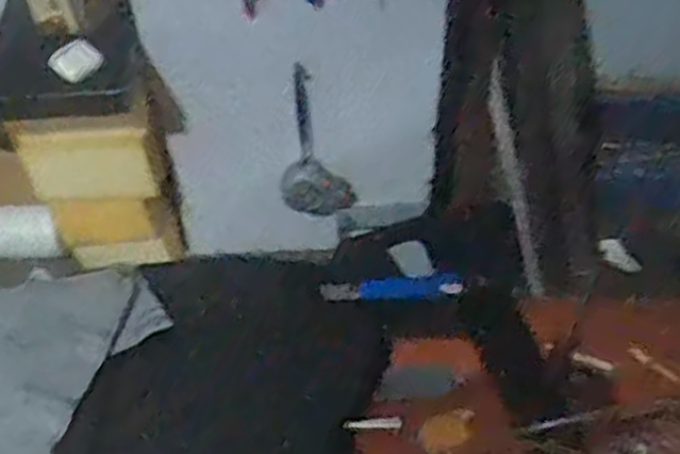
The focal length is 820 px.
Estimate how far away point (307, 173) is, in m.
0.940
